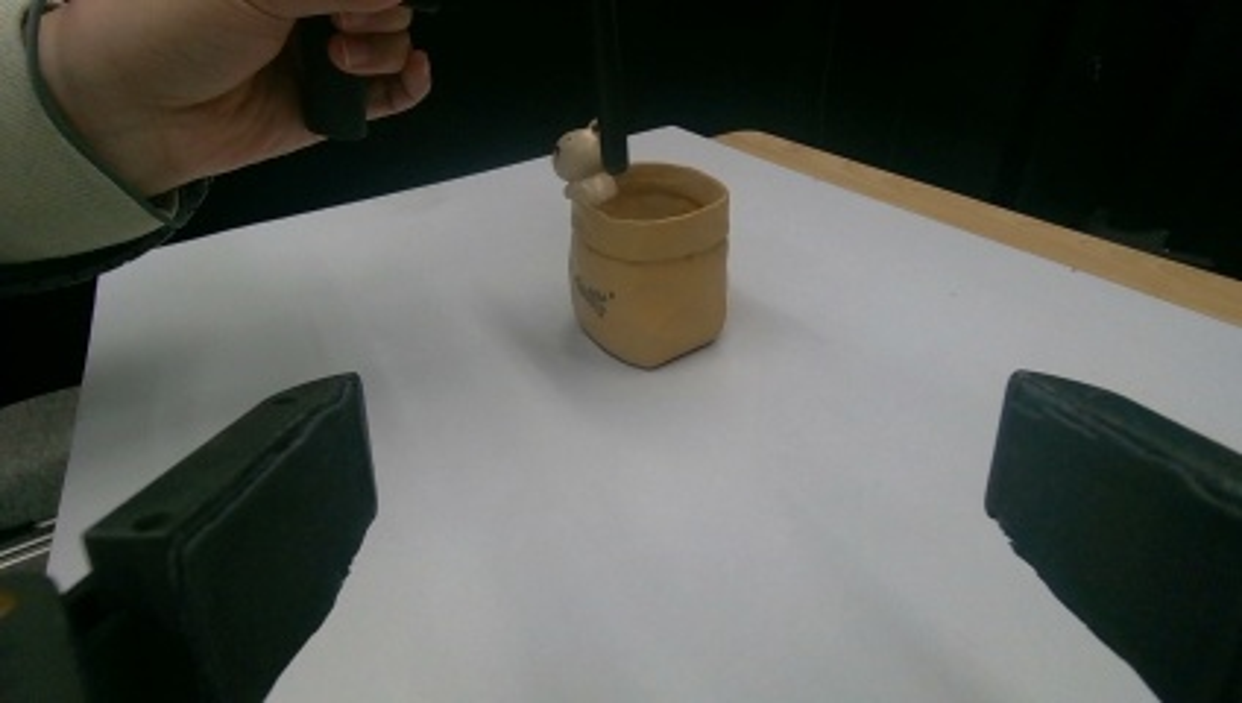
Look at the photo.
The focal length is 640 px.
1. How wide does the tan pouch-shaped cup located at (x=648, y=250) measure?
[A] 54.2 centimeters [B] 14.3 centimeters [C] 7.4 centimeters [D] 27.9 centimeters
C
2. Camera-to-tan pouch-shaped cup located at (x=648, y=250) range?
[A] 27.5 centimeters [B] 95.9 centimeters [C] 51.4 centimeters
A
3. Give me a length estimate for the tan pouch-shaped cup located at (x=648, y=250).
[A] 10.5 centimeters [B] 20.8 centimeters [C] 41.2 centimeters [D] 5.3 centimeters
A
